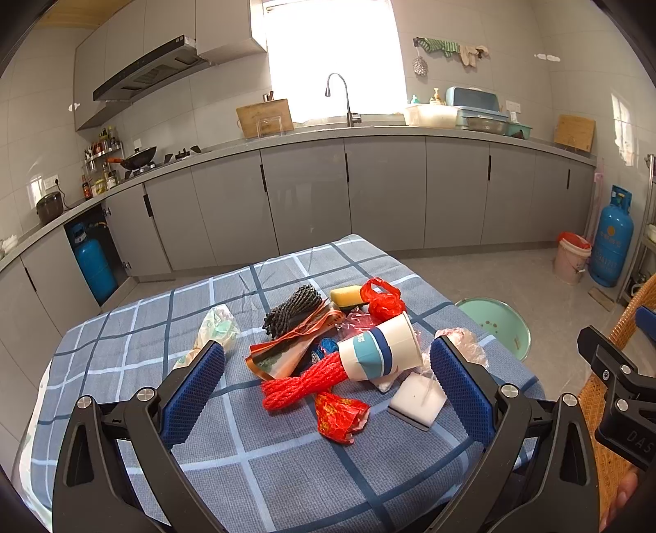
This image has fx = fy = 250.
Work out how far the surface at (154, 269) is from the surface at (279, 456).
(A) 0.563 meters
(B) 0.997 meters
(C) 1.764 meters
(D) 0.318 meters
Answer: (C)
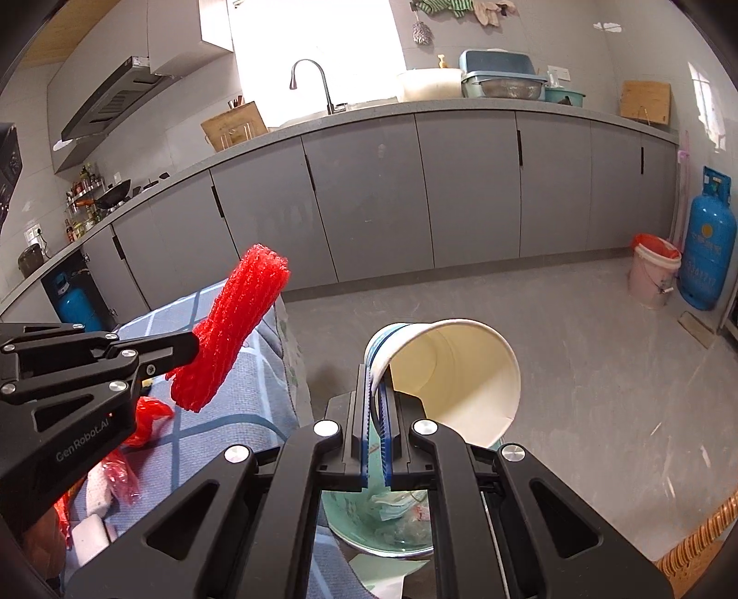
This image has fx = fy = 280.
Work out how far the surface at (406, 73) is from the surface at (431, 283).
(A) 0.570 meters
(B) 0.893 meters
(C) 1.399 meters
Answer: (B)
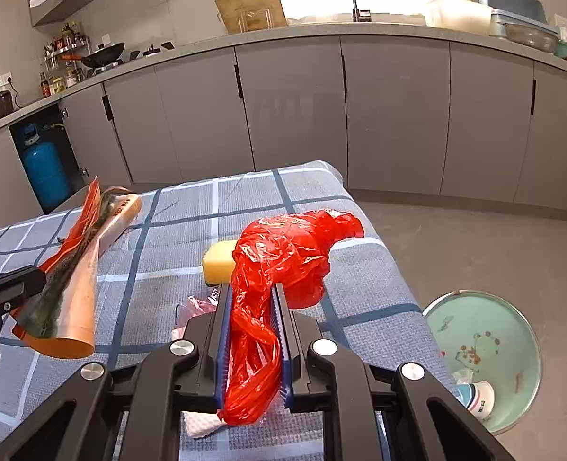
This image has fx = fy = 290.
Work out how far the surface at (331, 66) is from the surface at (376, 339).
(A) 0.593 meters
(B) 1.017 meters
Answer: (B)
